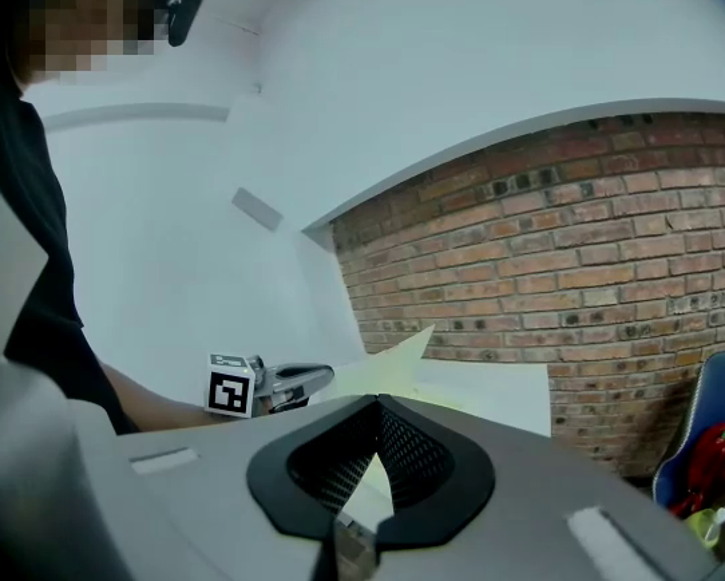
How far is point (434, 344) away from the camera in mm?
750

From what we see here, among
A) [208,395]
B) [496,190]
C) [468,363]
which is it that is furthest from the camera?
[468,363]

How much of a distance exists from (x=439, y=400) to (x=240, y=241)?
969 millimetres

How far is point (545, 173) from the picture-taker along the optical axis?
0.381 metres

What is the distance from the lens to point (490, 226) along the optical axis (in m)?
0.523

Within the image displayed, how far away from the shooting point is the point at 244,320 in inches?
30.06

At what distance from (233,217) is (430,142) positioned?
812 millimetres

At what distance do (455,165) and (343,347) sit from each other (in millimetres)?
873

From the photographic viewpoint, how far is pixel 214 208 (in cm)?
73.8

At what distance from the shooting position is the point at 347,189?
63.6 centimetres

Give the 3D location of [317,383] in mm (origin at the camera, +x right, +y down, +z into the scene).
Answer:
(-72, 145, 297)

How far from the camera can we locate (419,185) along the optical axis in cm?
63.2

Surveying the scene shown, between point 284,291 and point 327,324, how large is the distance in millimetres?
249

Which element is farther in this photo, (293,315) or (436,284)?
(293,315)

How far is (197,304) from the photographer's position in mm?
659

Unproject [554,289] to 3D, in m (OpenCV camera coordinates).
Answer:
(0.546, -0.008, 0.436)

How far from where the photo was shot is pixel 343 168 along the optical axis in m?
0.621

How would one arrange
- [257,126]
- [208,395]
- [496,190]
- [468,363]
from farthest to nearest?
[257,126] → [468,363] → [496,190] → [208,395]

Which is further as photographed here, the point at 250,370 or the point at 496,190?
the point at 496,190

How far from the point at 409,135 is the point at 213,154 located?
89.0 centimetres

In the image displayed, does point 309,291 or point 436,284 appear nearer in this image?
point 436,284

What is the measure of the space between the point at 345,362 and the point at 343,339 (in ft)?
0.371

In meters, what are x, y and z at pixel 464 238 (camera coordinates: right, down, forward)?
(0.321, -0.166, 0.584)
